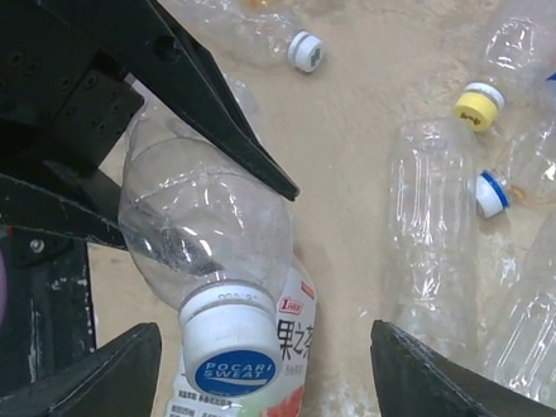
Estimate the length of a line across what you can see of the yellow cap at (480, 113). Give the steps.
Real size ≈ 3.0 cm
Opposite edges: (459, 99), (494, 122)
Size in the image = √((494 - 459)² + (122 - 99)²) = 42 px
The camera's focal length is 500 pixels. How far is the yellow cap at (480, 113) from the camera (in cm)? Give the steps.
Distance = focal length × real size / size in the image = 500 × 3.0 / 42 = 35.7 cm
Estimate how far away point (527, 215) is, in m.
0.356
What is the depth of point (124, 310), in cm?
45.1
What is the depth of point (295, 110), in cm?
45.9
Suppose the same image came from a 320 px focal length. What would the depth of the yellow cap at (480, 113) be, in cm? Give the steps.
Distance = focal length × real size / size in the image = 320 × 3.0 / 42 = 22.9 cm
